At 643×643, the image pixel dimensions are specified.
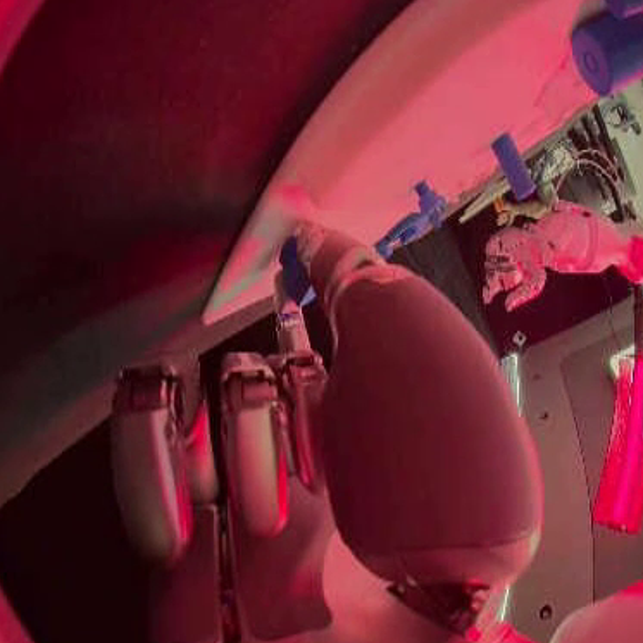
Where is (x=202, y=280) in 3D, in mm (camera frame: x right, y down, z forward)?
(-64, -18, 116)

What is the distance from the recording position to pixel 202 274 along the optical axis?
11.2cm

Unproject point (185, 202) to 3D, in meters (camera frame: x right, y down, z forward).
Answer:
(-0.045, -0.031, 0.066)

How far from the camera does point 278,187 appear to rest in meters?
0.08

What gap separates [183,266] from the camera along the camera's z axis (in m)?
0.09

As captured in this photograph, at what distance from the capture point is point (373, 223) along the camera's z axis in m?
0.19

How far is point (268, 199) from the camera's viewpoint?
0.286ft

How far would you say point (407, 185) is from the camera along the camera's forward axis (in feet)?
0.38

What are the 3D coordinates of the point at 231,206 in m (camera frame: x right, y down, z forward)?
(-0.035, -0.036, 0.083)

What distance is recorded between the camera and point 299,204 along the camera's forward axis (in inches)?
3.99

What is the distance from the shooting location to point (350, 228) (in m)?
0.17

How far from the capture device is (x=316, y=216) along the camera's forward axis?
0.392ft

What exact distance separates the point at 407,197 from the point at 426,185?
18 mm

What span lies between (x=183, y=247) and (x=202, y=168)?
0.03 m
